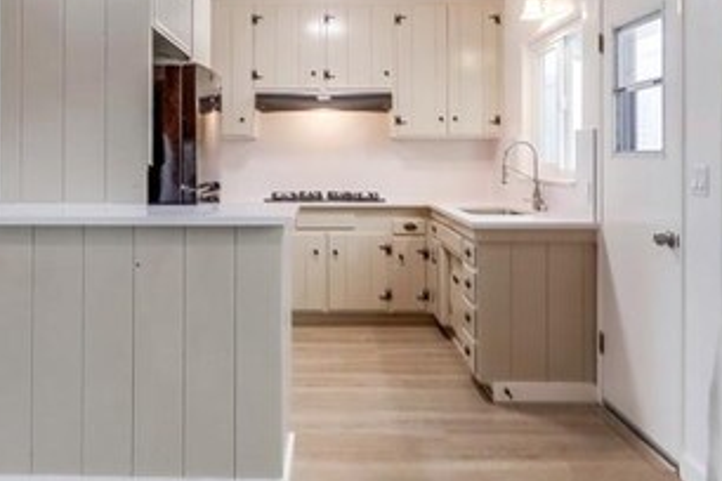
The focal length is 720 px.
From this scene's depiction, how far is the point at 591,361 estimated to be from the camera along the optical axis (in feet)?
12.0

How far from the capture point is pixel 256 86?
5.18 metres

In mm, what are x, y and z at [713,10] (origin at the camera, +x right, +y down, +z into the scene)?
(1186, -780, 2404)

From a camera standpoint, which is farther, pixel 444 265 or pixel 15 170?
pixel 444 265

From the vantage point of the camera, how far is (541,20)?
4319 millimetres

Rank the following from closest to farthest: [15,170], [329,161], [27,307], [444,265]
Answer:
[27,307]
[15,170]
[444,265]
[329,161]

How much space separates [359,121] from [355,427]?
290 centimetres

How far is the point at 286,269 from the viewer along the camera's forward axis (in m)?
2.62

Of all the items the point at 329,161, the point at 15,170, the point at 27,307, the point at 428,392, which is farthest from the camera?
the point at 329,161

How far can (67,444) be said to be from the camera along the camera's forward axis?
2.49 metres

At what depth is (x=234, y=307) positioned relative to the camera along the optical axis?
2465mm

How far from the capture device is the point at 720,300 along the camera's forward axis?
2.39 meters

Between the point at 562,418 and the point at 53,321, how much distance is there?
2.25 m

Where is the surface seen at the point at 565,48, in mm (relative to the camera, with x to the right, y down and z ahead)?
(1216, -1158, 4259)

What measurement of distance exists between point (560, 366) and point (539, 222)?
2.35ft

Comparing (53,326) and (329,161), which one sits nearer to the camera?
(53,326)

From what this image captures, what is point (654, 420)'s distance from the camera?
304 cm

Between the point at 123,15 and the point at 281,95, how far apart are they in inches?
93.6

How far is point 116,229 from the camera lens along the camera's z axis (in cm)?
243

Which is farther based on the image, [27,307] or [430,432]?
[430,432]

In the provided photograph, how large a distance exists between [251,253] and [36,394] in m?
0.87

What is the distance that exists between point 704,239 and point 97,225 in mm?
2080

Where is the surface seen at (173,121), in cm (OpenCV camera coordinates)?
(-80, -51, 302)
